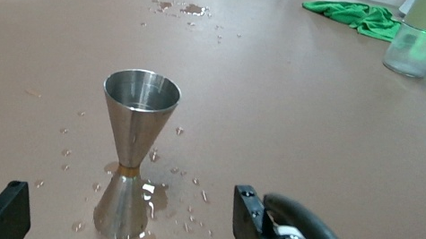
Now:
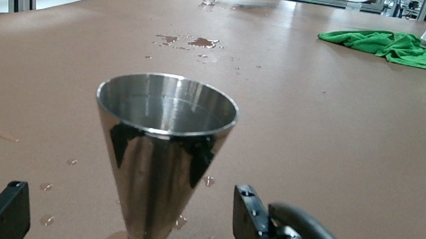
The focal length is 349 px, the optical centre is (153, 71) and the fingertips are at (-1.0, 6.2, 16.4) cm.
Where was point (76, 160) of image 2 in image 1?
[84, 112]
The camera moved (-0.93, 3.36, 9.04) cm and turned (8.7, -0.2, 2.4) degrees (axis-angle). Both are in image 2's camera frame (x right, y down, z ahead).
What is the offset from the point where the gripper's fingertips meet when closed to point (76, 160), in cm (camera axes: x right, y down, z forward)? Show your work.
Match in image 1: (84, 112)
Lens distortion: small, but there's too little parallax to triangulate reliably
Depth by eye ≈ 27.0 cm
Right of the camera = (x - centre x) × depth / focal length = (76 - 153) × 27.0 / 349 = -6.0 cm
Down from the camera = (y - centre y) × depth / focal length = (160 - 71) × 27.0 / 349 = 6.9 cm
From the fingertips = (right, down, depth) - fingertips = (-6.0, 6.9, 27.0) - (-1.0, 6.2, 16.4) = (-5.0, 0.7, 10.6) cm
Is that point where the fingertips would close? no
